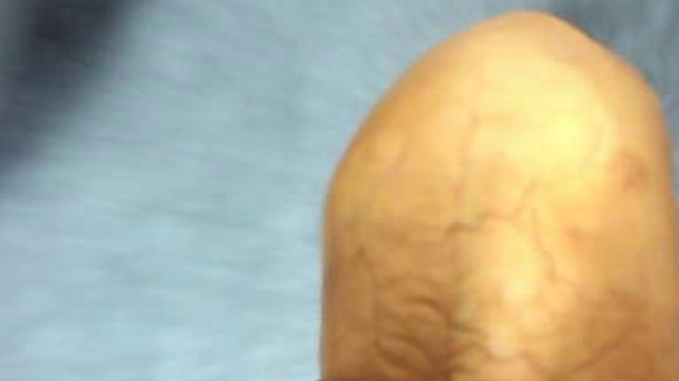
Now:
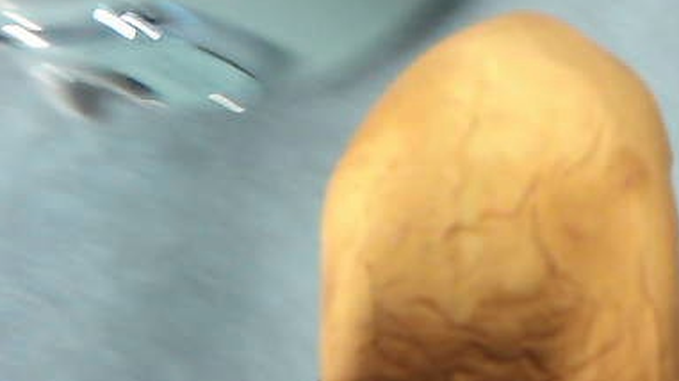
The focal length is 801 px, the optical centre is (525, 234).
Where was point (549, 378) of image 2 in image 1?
moved
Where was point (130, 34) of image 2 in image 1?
out of view
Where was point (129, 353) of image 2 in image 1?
out of view
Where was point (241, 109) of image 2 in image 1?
out of view
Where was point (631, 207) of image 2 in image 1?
moved
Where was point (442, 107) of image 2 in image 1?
moved
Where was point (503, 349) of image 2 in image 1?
moved
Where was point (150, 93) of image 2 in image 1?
out of view
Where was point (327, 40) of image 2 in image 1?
out of view
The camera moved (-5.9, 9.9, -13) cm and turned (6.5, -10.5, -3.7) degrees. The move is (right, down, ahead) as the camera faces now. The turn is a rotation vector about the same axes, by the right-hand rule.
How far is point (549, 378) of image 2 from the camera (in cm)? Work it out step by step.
Same point in image 1: it moved, so can't triangulate
Depth by eye ≈ 9.4 cm
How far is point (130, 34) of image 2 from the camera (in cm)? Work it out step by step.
Same point in image 1: out of view, so can't triangulate
Depth by eye ≈ 24.5 cm
